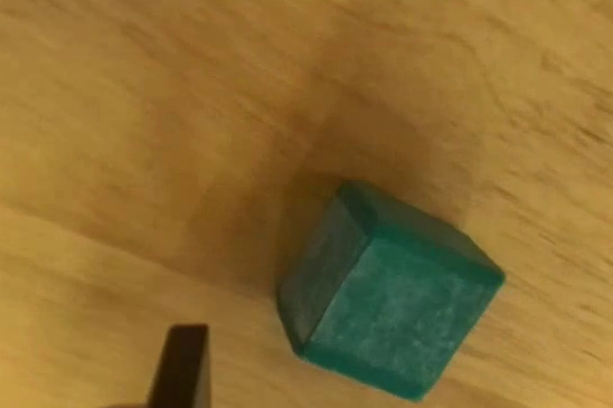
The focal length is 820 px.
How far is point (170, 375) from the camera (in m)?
0.135
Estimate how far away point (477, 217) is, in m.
0.186
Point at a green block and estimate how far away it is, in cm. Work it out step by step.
Pixel: (389, 287)
Endpoints: (306, 248), (460, 343)
Size in the image = √((460 − 306)² + (343 − 248)²) = 181 px
Actual size ≈ 3.8 cm
Depth = focal length × actual size / size in the image = 820 × 3.8 / 181 = 17.2 cm
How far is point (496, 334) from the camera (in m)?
0.202
